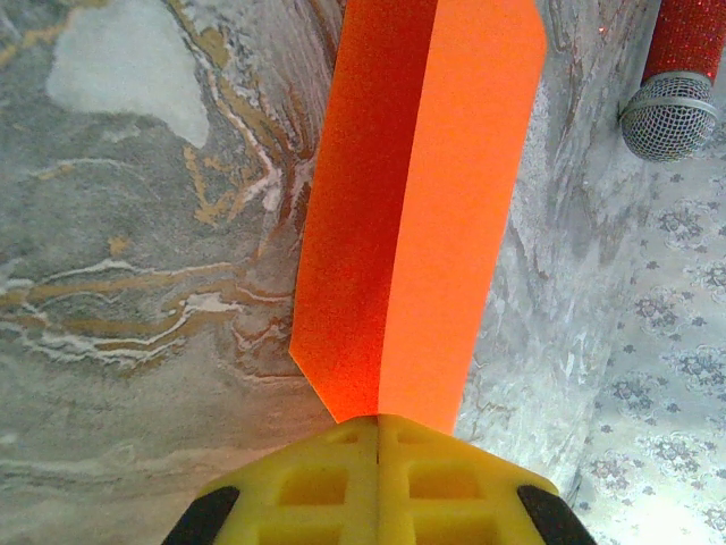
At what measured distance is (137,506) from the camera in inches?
2.96

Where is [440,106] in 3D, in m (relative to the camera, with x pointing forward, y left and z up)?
(0.105, -0.017, 0.039)

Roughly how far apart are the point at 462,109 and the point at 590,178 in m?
0.184

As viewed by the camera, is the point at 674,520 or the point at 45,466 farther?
the point at 674,520

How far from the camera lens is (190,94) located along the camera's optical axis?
6.6 cm

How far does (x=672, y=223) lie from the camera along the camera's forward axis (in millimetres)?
573

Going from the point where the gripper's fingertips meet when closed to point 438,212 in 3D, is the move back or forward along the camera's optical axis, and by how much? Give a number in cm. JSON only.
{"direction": "forward", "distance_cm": 2.5}

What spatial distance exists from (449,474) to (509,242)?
13.0cm

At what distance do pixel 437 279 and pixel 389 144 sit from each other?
2.15 inches

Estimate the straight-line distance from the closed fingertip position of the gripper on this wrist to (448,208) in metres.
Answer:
0.064

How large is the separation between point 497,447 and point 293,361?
0.614 ft

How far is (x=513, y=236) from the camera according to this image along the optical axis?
18.5cm

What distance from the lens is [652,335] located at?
57.9 centimetres

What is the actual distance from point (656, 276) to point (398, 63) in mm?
624

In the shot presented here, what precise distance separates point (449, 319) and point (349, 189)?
0.237ft

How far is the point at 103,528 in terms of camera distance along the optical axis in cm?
7.1

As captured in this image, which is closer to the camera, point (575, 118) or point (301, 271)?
point (301, 271)

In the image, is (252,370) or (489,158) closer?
(252,370)

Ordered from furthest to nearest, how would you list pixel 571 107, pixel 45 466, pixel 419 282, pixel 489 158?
pixel 571 107 > pixel 489 158 > pixel 419 282 > pixel 45 466

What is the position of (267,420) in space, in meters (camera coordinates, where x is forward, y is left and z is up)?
(0.095, 0.022, -0.032)

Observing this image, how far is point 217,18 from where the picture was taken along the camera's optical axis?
0.066 m

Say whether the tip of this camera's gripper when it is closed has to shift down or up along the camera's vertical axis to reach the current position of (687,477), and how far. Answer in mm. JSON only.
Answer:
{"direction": "down", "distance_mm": 218}

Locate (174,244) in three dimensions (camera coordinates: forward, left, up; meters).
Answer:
(0.069, 0.030, 0.004)

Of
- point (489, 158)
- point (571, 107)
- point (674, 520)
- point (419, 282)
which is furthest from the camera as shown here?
point (674, 520)

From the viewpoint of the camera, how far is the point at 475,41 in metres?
0.115

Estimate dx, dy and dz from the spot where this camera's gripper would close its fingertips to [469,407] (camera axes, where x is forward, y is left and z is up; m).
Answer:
(0.099, -0.042, -0.023)

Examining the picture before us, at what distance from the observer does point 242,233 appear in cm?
7.9
